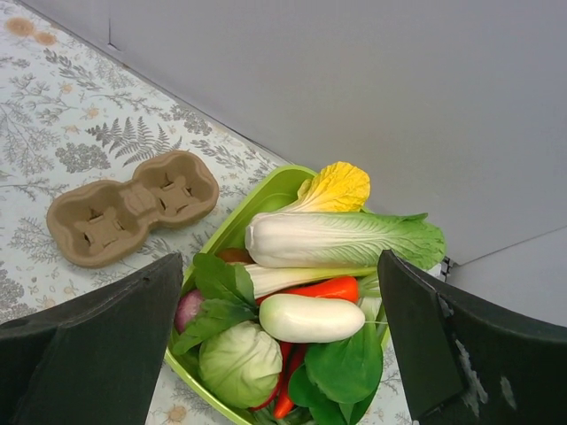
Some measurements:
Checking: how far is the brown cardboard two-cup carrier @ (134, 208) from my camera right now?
0.454 meters
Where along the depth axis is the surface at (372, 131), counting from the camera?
0.547 meters
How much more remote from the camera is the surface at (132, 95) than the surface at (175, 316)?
0.172 meters
